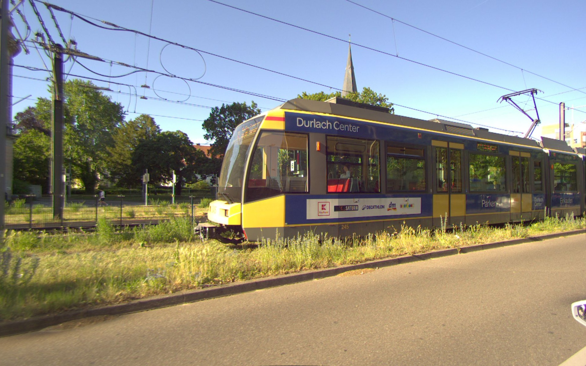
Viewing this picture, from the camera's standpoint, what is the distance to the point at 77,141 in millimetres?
54579

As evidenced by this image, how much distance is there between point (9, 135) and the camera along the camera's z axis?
31312 mm

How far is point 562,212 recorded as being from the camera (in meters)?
12.4

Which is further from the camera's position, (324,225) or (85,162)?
(85,162)

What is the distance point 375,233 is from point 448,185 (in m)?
3.31

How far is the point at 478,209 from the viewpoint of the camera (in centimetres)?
957

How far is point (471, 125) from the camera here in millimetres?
10447

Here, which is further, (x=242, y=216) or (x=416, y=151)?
(x=416, y=151)

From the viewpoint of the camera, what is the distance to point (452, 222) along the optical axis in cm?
884

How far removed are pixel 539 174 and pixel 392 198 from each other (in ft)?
27.7

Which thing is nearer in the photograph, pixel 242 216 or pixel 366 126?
pixel 242 216

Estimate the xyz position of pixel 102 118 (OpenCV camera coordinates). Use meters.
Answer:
(-37.00, -12.30, 57.77)

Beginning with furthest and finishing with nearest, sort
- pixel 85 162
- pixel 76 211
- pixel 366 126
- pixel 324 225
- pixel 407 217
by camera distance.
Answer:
pixel 85 162, pixel 76 211, pixel 407 217, pixel 366 126, pixel 324 225

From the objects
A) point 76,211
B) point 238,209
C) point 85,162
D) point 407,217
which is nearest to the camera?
point 238,209

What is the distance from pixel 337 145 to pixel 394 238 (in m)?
3.49

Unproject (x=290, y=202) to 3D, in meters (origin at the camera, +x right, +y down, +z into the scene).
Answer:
(-0.10, 0.35, 6.22)

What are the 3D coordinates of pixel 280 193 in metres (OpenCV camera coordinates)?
(-0.31, 0.16, 6.15)

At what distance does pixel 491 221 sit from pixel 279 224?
7898 millimetres

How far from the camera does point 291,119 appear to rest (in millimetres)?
6273

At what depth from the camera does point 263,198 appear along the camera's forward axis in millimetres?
5976

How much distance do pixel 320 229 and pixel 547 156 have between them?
11367 mm

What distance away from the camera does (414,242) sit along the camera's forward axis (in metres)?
6.76

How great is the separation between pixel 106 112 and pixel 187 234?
6469cm
